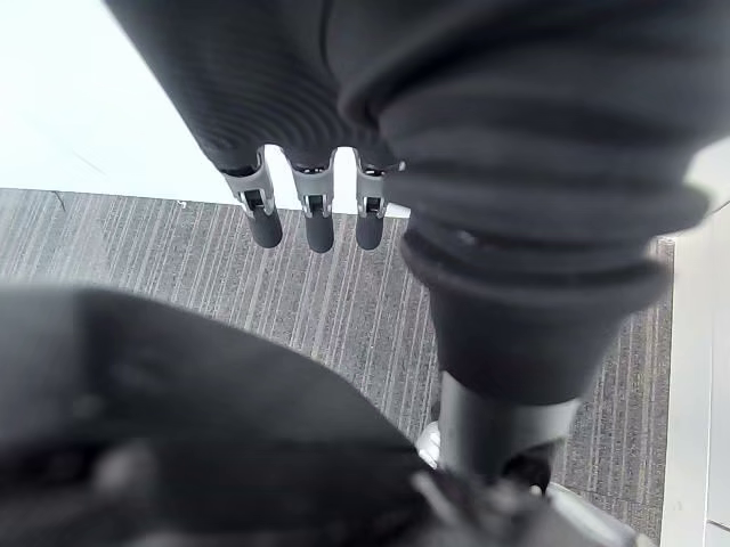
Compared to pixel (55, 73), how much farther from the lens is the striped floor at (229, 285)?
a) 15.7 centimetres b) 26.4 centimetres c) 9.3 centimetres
b
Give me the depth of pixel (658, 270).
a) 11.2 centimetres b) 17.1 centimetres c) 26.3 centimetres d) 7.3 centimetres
d
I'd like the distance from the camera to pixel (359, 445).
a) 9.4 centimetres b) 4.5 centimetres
a
